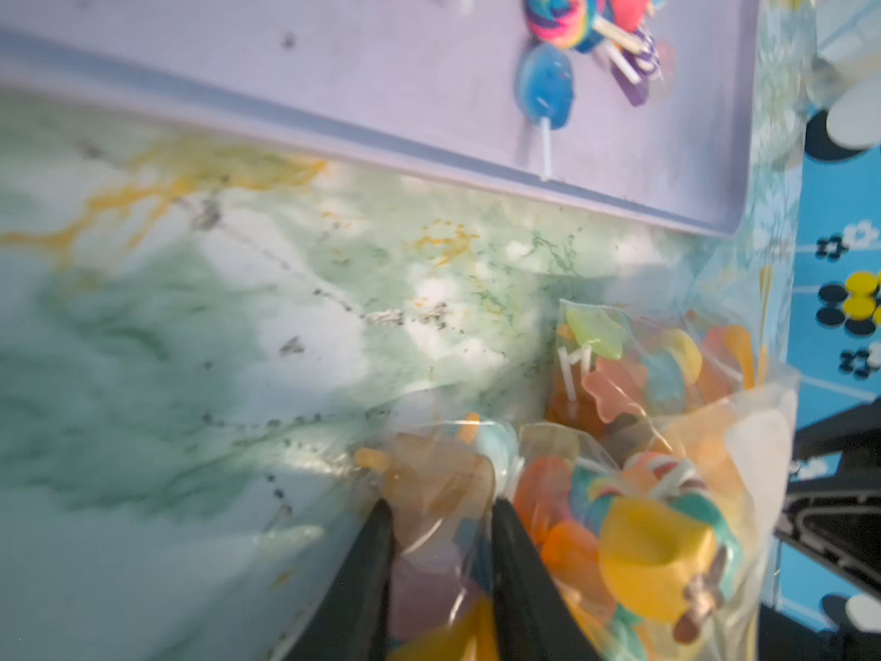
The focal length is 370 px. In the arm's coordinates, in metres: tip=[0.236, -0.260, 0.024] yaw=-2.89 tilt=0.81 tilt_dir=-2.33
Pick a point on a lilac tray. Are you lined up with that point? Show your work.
Lilac tray: at (375, 81)
Where the gripper would land if lowered straight down: (405, 498)
Gap right in the picture ≈ -0.012 m
Gap up in the picture ≈ 0.100 m
Picture right, in the arm's axes = (cos(yaw), sin(yaw)) = (cos(-2.89), sin(-2.89)) = (-0.969, -0.249)
Picture up, in the arm's axes = (-sin(yaw), cos(yaw)) = (0.249, -0.969)
Move = gap right * picture right + gap up * picture up = -0.012 * (-0.969, -0.249) + 0.100 * (0.249, -0.969) = (0.037, -0.094) m
New position = tip + move = (0.236, -0.260) + (0.037, -0.094) = (0.273, -0.354) m
Distance to move = sqrt(0.037^2 + (-0.094)^2) = 0.101 m
Lined up (within 0.02 m)? 0.101 >= 0.02, so no
